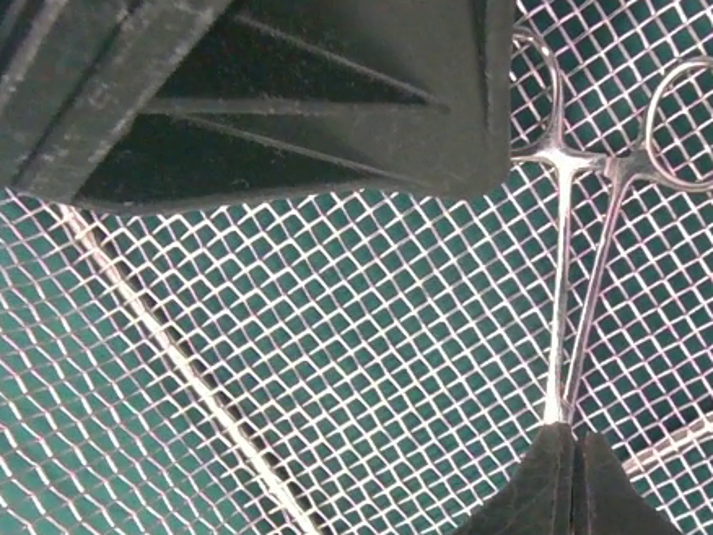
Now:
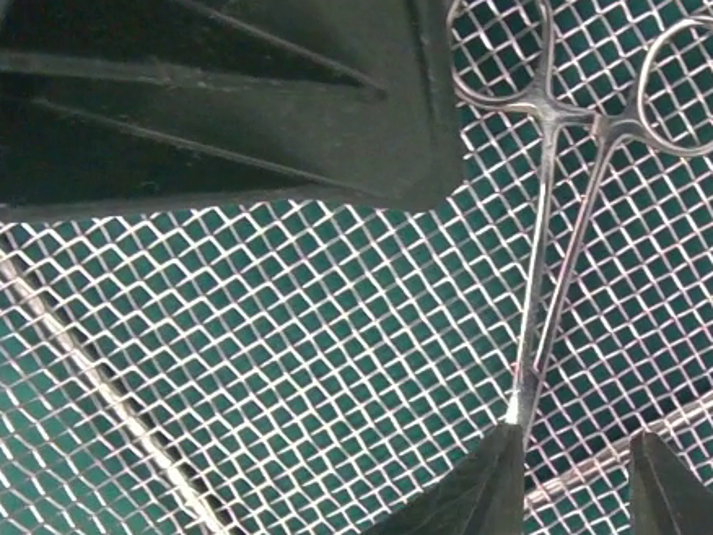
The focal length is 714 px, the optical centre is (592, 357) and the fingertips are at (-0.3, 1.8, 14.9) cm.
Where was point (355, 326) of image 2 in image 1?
[396, 314]
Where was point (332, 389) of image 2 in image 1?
[375, 375]
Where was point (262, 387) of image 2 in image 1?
[311, 374]
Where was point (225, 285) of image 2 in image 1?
[276, 278]
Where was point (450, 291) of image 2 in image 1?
[484, 282]
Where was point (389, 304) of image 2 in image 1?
[427, 294]
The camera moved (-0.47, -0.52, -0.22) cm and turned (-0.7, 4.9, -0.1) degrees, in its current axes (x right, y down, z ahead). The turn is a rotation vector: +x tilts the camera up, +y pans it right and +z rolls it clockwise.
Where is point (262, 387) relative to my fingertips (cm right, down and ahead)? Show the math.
In image 1: (311, 374)
Lens distortion: small
With the camera's turn undone = (311, 374) rotated by (0.7, -4.9, 0.1) degrees = (238, 365)
Disparity in x = 238 - 262 = -24 px
Pixels from centre = 238 - 592 = -354 px
Depth = (focal length * move right - pixels from centre * move ahead) / disparity = (714 * (-0.47) - (-354) * (-0.22)) / (-24) = (-335.58 - 77.88) / (-24) = -413.46 / (-24) = 17.2 cm
Right of the camera = (x - centre x) * depth / focal length = (262 - 592) * 17.2 / 714 = -7.9 cm
Down from the camera = (y - centre y) * depth / focal length = (387 - 357) * 17.2 / 714 = 0.7 cm
Offset = (right, down, depth) - fingertips = (-7.9, 0.7, 17.2) - (-0.3, 1.8, 14.9) = (-7.6, -1.1, 2.3) cm
Would closing now pinch that exact spot? no
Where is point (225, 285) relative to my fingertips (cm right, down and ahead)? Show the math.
In image 1: (276, 278)
Lens distortion: small
With the camera's turn undone = (276, 278) rotated by (0.7, -4.9, 0.1) degrees = (200, 265)
Disparity in x = 200 - 225 = -25 px
Pixels from centre = 200 - 592 = -392 px
Depth = (focal length * move right - pixels from centre * move ahead) / disparity = (714 * (-0.47) - (-392) * (-0.22)) / (-25) = (-335.58 - 86.24) / (-25) = -421.82 / (-25) = 16.9 cm
Right of the camera = (x - centre x) * depth / focal length = (225 - 592) * 16.9 / 714 = -8.7 cm
Down from the camera = (y - centre y) * depth / focal length = (285 - 357) * 16.9 / 714 = -1.7 cm
Offset = (right, down, depth) - fingertips = (-8.7, -1.7, 16.9) - (-0.3, 1.8, 14.9) = (-8.4, -3.5, 2.0) cm
Would closing now pinch that exact spot? no
